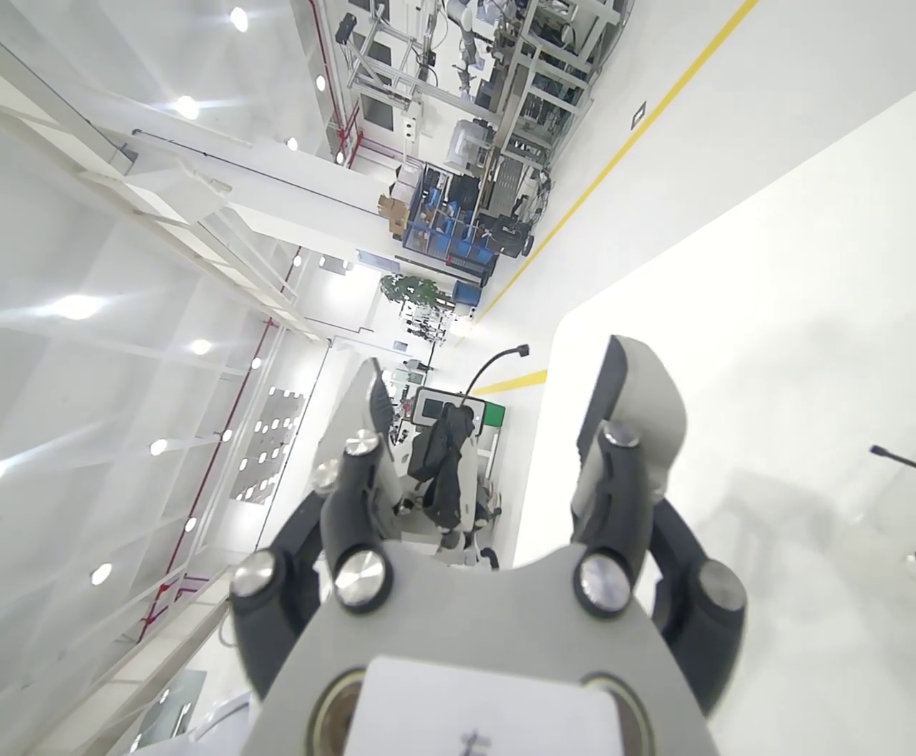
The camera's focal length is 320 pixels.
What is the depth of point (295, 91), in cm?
539.5
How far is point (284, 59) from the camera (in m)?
5.026
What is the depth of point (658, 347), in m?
0.359
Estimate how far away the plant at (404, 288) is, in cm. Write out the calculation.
True size ≈ 122.1 cm
Endpoints: (380, 286), (442, 293)
Apparent size = √((442 − 380)² + (293 − 286)²) = 62 px
Depth = focal length × true size / apparent size = 320 × 122.1 / 62 = 630.2 cm
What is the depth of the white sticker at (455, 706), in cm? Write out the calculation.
True size ≈ 3.6 cm
Endpoints: (357, 706), (615, 706)
Apparent size = 615 − 357 = 258 px
Depth = focal length × true size / apparent size = 320 × 3.6 / 258 = 4.5 cm
